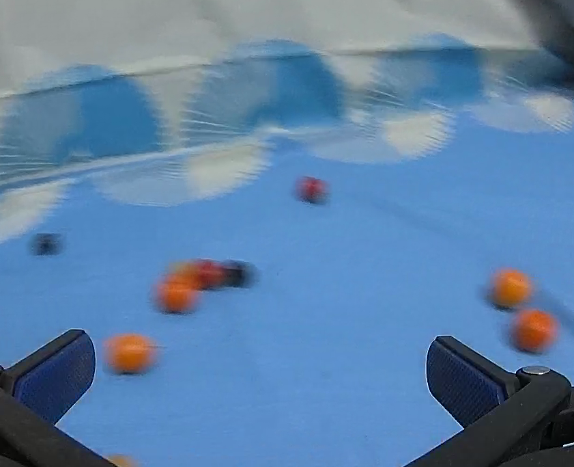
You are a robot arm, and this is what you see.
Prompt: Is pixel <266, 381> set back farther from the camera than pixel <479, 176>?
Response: nope

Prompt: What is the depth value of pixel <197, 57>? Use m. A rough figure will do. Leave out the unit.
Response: 0.72

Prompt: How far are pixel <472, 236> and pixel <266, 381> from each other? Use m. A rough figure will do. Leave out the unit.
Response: 0.29

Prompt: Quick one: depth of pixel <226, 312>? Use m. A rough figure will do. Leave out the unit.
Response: 0.49

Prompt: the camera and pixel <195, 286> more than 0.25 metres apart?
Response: yep

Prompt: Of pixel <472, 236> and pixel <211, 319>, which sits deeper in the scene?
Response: pixel <472, 236>

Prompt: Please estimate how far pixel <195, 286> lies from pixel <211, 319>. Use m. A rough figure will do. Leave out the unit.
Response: 0.05

